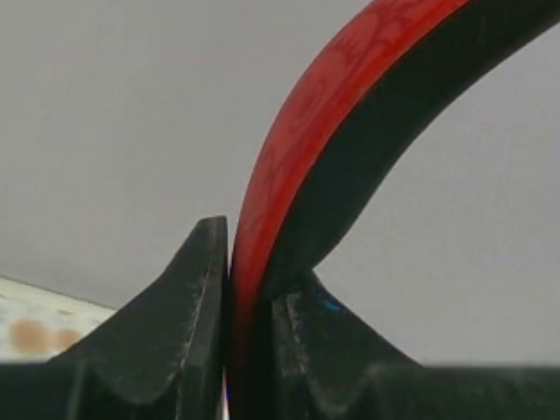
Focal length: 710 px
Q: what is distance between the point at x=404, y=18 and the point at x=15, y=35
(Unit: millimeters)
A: 468 mm
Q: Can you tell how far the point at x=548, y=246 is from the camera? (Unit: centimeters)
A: 75.8 cm
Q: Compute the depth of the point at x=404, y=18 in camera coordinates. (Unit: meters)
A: 0.102 m
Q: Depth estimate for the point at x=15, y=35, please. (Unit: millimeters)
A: 506 mm
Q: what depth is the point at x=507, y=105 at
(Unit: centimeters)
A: 60.4 cm
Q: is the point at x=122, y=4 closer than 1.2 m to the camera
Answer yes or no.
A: yes
